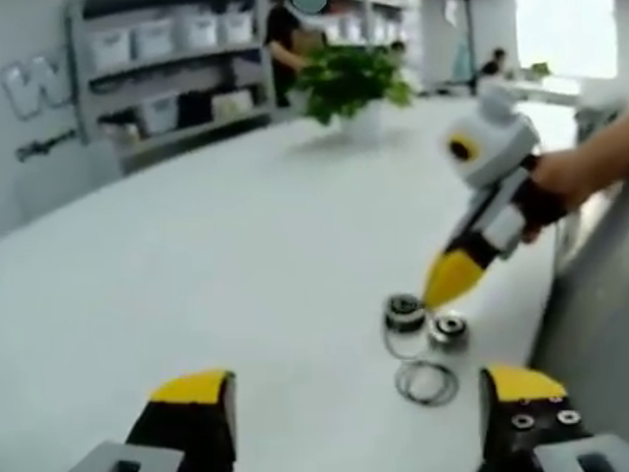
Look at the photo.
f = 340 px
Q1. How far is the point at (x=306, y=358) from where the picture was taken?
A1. The point at (x=306, y=358) sits about 305 millimeters away.

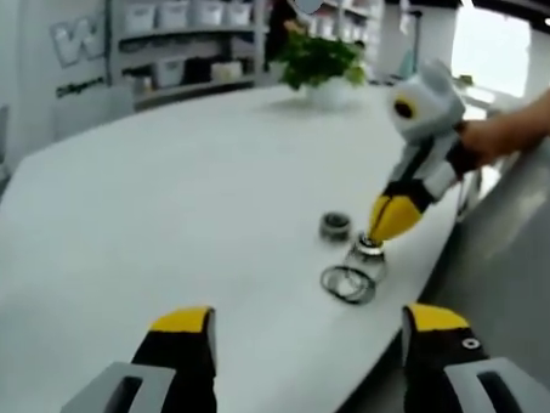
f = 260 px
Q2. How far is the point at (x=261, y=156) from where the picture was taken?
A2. The point at (x=261, y=156) sits about 536 millimeters away.

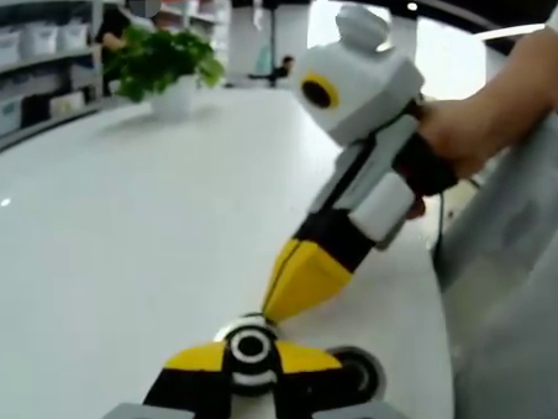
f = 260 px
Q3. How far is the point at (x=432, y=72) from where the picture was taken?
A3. The point at (x=432, y=72) sits about 3775 millimeters away.

